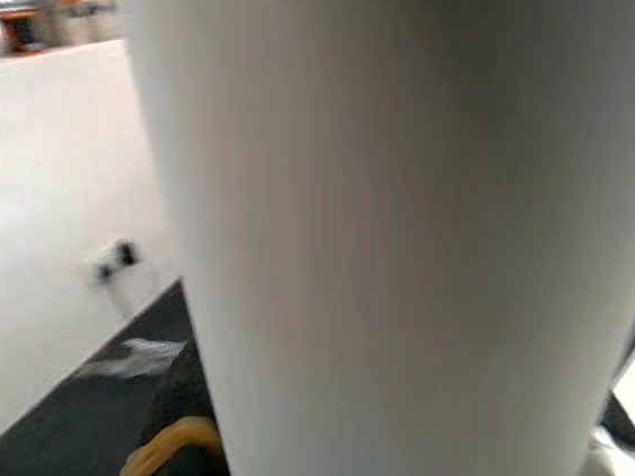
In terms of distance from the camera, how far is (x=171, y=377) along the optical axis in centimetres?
7.2

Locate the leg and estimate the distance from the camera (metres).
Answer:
[406,251], 0.049 metres

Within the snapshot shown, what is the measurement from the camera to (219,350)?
0.063m

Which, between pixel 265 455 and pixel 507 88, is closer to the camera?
pixel 507 88

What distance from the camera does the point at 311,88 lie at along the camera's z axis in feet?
0.140

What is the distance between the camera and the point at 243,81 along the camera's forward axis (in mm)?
43

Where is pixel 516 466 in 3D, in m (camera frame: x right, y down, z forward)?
(0.029, 0.034, 0.068)

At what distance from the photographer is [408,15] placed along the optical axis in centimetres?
3.9

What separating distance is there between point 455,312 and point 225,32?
0.125 feet

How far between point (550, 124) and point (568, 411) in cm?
4.3

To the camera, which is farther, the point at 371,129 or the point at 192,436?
the point at 192,436

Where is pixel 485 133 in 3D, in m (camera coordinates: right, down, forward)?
(0.016, -0.010, 0.043)

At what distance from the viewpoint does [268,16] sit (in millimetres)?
40

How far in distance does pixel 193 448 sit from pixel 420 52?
0.202 feet

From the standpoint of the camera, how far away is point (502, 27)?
0.040m

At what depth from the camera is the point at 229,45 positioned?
42 millimetres

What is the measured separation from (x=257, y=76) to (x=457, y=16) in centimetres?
1.8
